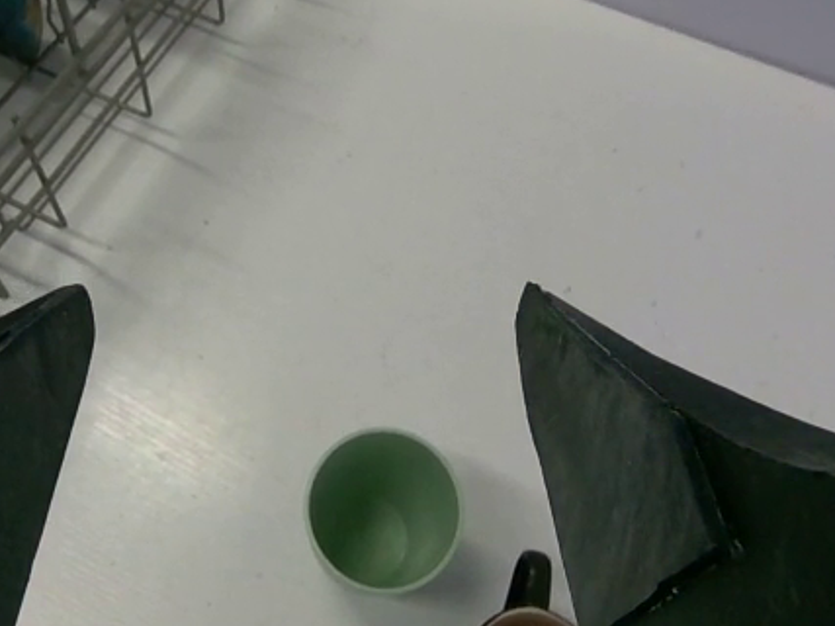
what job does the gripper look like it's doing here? It looks like it's moving in to pick up a cup, possibly to put it in or take it from the rack.
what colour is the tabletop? The tabletop is white.
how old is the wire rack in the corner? Can't tell from a photo.
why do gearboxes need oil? Oil reduces friction and wear between the gear teeth and helps carry heat away.
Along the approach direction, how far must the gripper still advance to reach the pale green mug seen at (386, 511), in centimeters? Approximately 7.9 centimeters.
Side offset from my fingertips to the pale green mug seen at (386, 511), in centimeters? Right: 4.1 centimeters.
